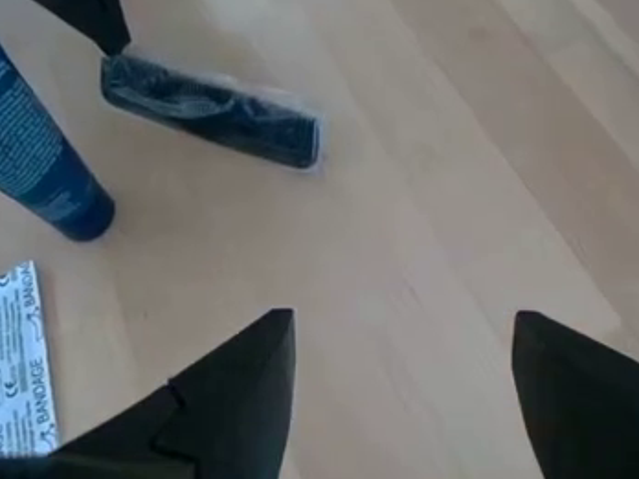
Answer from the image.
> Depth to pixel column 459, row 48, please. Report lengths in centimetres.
Somewhere near 30.6 centimetres.
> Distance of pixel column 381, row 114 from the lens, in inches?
11.6 inches or so.
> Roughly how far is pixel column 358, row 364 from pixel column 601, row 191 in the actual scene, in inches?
Around 5.2 inches.
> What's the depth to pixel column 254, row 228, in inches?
Pixel column 254, row 228 sits about 10.9 inches away.
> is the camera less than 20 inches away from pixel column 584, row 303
yes
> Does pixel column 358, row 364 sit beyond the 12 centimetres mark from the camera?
yes
